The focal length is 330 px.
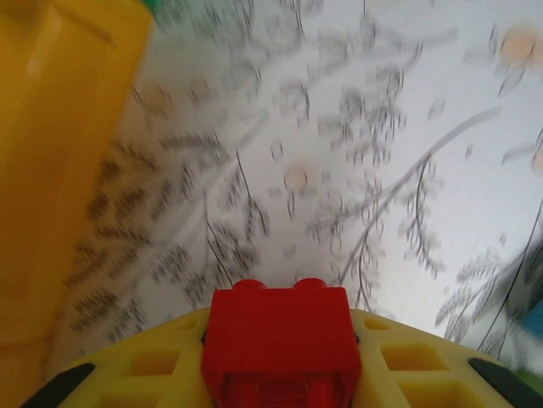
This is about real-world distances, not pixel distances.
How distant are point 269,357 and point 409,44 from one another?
12.0cm

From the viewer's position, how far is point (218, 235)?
13.4 centimetres

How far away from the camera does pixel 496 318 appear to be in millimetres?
119

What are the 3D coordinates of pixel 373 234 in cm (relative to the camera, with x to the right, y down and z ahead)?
(3.8, 1.1, 12.5)

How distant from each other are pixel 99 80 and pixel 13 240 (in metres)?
0.06

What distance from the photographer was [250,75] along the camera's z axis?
133 mm

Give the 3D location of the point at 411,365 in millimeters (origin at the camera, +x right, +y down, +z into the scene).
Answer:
(30, 35, 71)

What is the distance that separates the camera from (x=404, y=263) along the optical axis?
0.406ft

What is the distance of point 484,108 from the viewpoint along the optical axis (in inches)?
4.73

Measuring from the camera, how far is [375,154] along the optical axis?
126 mm

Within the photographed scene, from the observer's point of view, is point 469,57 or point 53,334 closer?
point 469,57

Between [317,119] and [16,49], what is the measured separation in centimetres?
9.9

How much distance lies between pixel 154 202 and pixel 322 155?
7.2 centimetres

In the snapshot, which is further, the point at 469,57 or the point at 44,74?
the point at 469,57

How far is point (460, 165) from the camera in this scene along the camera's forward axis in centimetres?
12.1

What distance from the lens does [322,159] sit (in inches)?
5.05

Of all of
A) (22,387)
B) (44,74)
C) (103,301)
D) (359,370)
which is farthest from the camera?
(103,301)

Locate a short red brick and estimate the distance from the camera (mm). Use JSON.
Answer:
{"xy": [277, 337], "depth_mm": 73}
